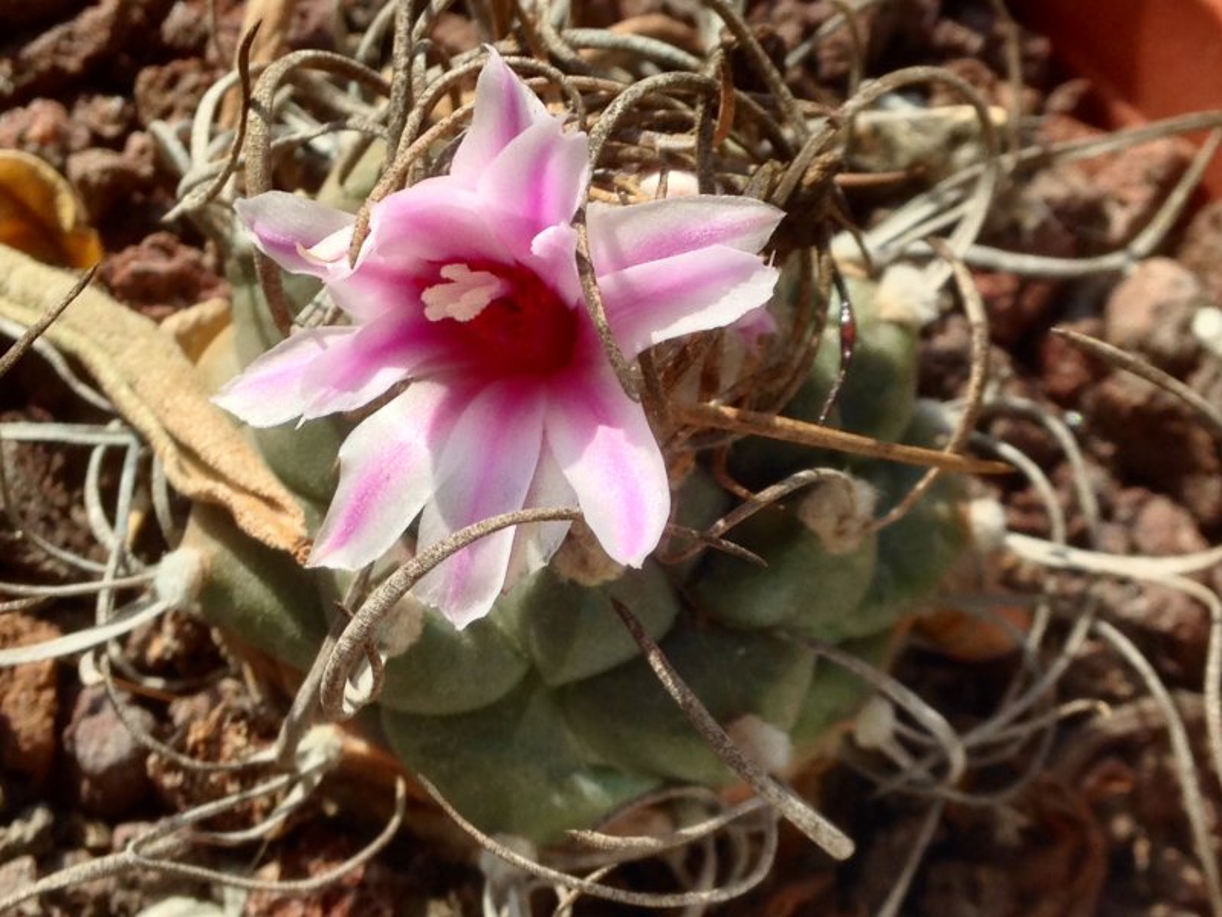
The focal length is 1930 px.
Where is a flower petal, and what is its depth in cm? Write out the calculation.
Position in the image: (478, 497)
Endpoints: (451, 619), (512, 381)
Apparent size = √((512 - 451)² + (619 - 381)²) = 246 px
Real size ≈ 1.1 cm
Distance from the camera = focal length × real size / apparent size = 1930 × 1.1 / 246 = 8.6 cm
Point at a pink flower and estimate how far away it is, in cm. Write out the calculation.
Position in the image: (495, 346)
Endpoints: (312, 561), (674, 199)
Apparent size = √((674 - 312)² + (561 - 199)²) = 512 px
Real size ≈ 2.2 cm
Distance from the camera = focal length × real size / apparent size = 1930 × 2.2 / 512 = 8.3 cm
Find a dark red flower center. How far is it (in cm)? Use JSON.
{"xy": [504, 318], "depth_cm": 8.6}
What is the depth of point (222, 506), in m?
0.101
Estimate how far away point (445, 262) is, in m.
0.084
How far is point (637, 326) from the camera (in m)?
0.080
